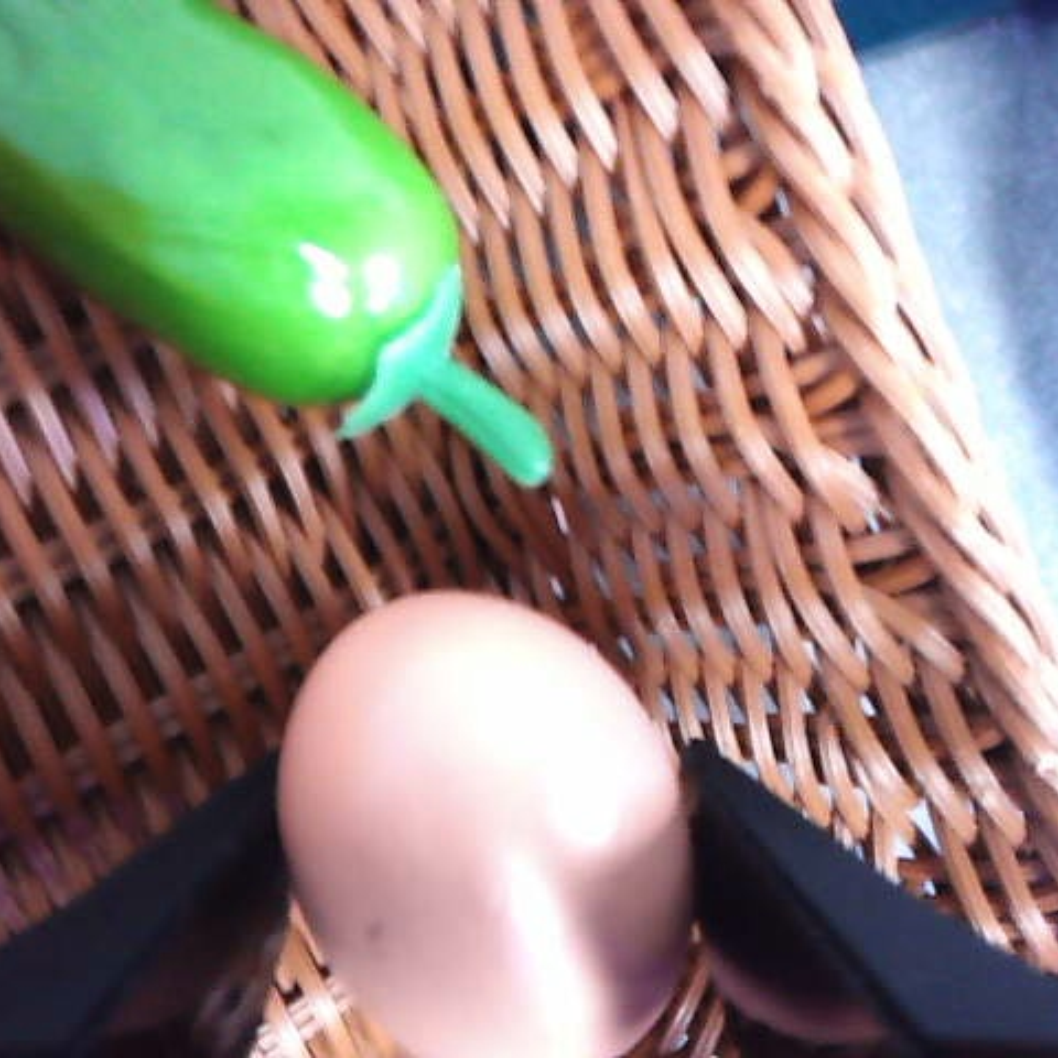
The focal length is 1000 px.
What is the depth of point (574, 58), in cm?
10.5
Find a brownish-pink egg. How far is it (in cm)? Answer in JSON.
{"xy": [490, 827], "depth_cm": 8.9}
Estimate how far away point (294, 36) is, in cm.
12.1
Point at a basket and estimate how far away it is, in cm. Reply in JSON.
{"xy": [763, 441], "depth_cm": 11.2}
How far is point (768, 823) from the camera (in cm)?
10.1
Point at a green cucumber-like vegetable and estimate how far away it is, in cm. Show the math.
Location: (144, 177)
Edge pixels: (115, 307), (285, 45)
Apparent size = √((285 − 115)² + (307 − 45)²) = 312 px
Real size ≈ 3.0 cm
Distance from the camera = focal length × real size ÷ apparent size = 1000 × 3.0 ÷ 312 = 9.6 cm
